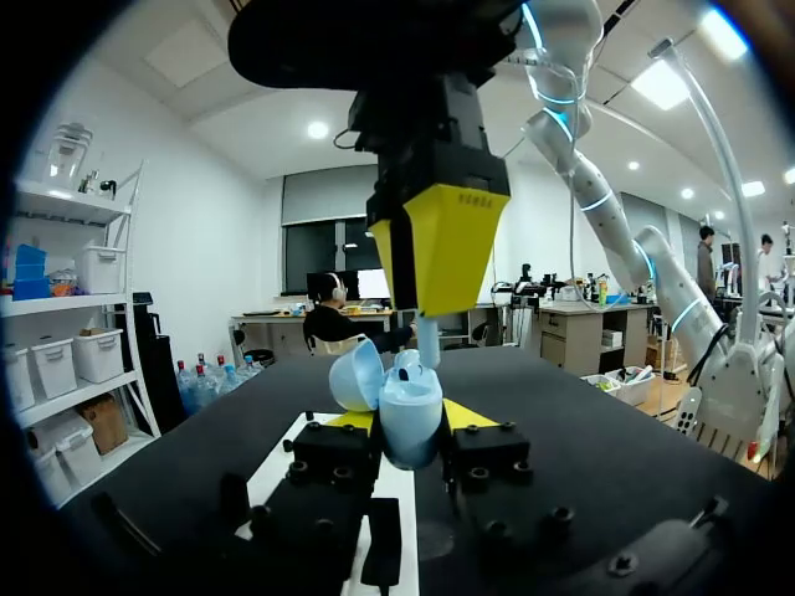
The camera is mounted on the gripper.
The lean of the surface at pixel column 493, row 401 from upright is 90°.
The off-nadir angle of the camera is 88°.
